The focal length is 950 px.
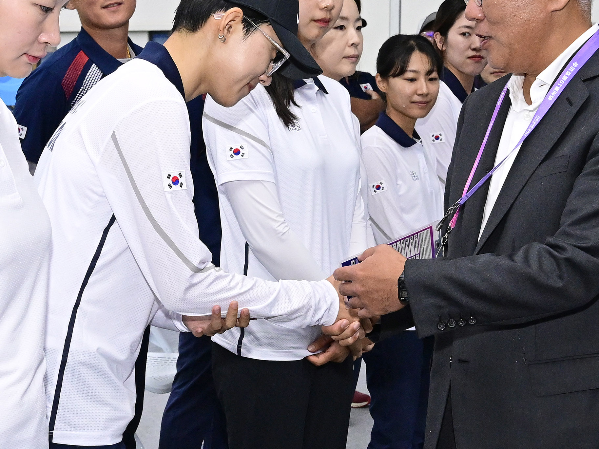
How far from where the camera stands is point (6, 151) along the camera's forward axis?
1411 millimetres

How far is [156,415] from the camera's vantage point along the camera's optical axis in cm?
447

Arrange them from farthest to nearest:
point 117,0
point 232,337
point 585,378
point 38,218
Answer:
point 117,0 → point 232,337 → point 585,378 → point 38,218

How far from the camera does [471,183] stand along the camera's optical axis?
1.84m

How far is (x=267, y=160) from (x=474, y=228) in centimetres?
55

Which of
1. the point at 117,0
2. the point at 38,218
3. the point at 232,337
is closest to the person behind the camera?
the point at 38,218

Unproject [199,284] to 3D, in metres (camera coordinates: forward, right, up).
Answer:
(1.66, -0.18, -0.11)

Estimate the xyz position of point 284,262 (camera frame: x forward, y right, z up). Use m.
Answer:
(2.12, -0.03, -0.09)

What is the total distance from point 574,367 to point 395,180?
1.47 metres

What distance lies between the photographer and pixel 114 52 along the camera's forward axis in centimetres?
284

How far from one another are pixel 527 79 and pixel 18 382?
108 centimetres

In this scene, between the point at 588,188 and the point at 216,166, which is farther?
the point at 216,166

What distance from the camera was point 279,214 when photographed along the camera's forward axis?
2.11 m

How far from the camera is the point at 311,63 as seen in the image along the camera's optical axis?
72.6 inches

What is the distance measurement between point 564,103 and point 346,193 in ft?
2.58

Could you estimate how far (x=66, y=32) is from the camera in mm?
10167

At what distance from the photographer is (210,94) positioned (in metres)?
1.85

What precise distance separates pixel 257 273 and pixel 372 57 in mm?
12500

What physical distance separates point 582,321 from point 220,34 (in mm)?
822

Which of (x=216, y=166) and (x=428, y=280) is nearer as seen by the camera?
(x=428, y=280)

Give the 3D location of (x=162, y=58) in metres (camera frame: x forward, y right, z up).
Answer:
(1.71, -0.25, 0.30)

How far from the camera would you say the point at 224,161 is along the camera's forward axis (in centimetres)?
212

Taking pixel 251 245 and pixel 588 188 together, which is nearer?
pixel 588 188
